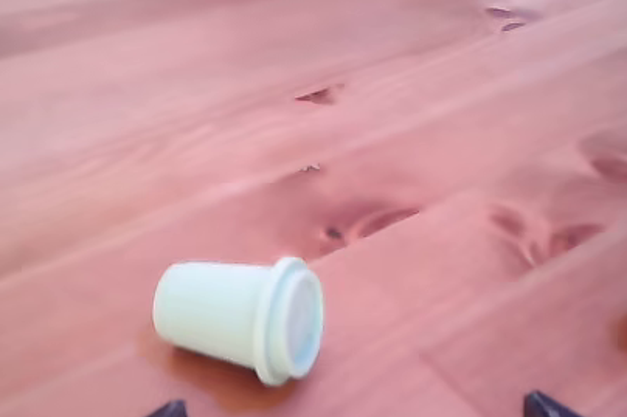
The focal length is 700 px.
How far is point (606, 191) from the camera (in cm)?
29.0
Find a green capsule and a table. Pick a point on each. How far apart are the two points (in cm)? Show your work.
Green capsule: at (244, 318), depth ≈ 19.2 cm
Table: at (58, 118), depth ≈ 29.7 cm
Offset in the image plane ≈ 11.9 cm
Depth offset = 29.7 - 19.2 = 10.5 cm
Distance = sqrt(offset in the image plane^2 + depth offset^2) = sqrt(11.9^2 + 10.5^2) = 15.9 cm
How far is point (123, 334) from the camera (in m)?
0.22
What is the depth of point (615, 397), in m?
0.21
